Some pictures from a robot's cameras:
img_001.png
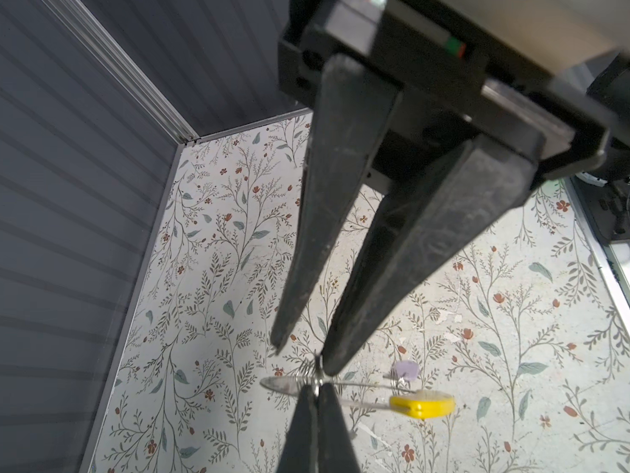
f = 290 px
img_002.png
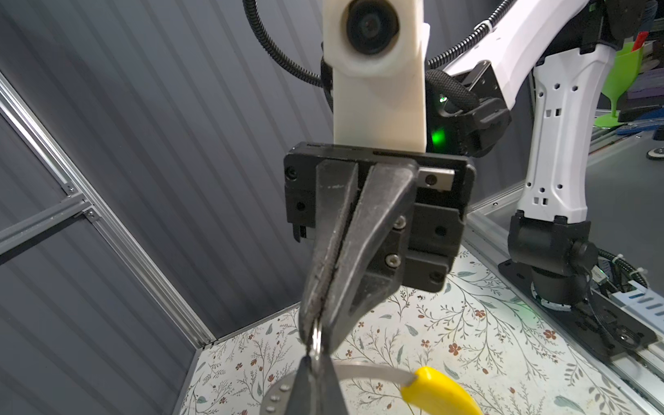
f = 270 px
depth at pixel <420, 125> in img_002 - 6 inches
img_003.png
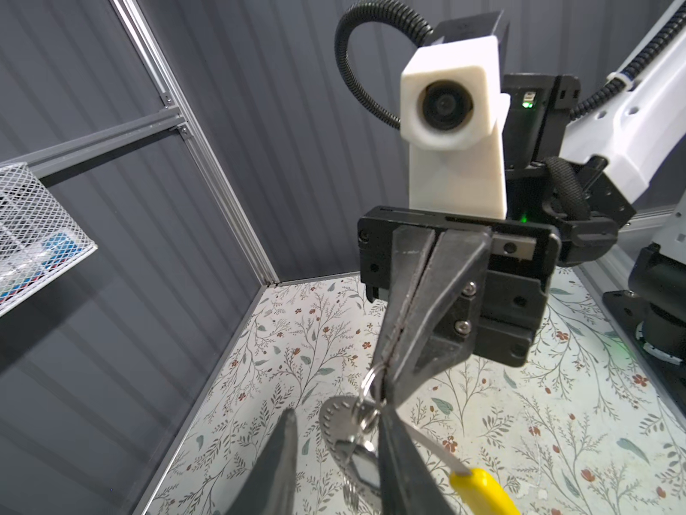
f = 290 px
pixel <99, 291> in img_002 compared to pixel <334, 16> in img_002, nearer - pixel <334, 16> in img_002
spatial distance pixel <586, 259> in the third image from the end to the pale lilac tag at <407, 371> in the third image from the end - 10 inches
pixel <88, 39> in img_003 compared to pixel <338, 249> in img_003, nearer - pixel <88, 39> in img_003
